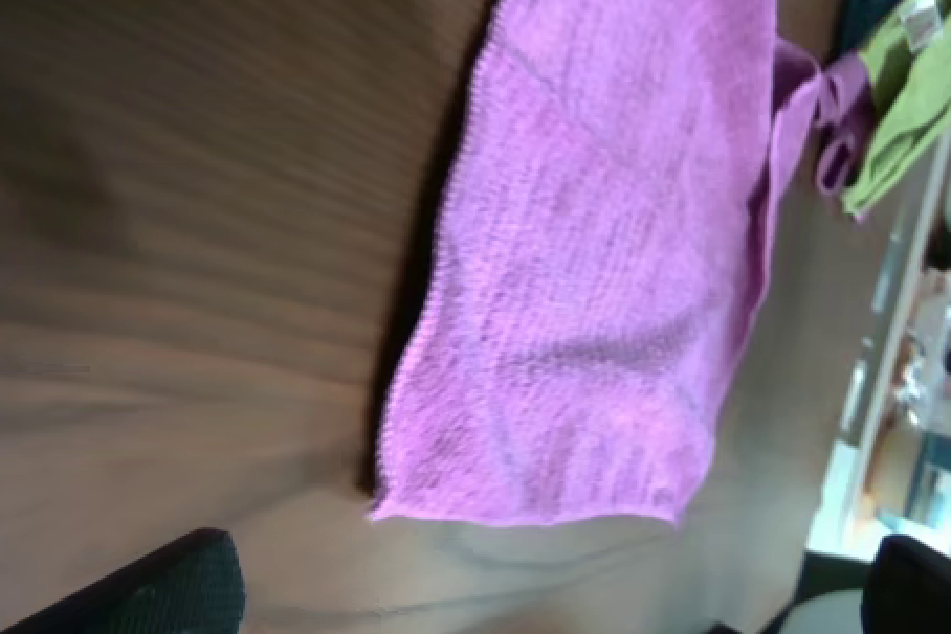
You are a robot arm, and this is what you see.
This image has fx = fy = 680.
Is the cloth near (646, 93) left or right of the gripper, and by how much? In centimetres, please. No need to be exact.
4 to the right

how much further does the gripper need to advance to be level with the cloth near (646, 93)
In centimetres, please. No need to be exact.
23

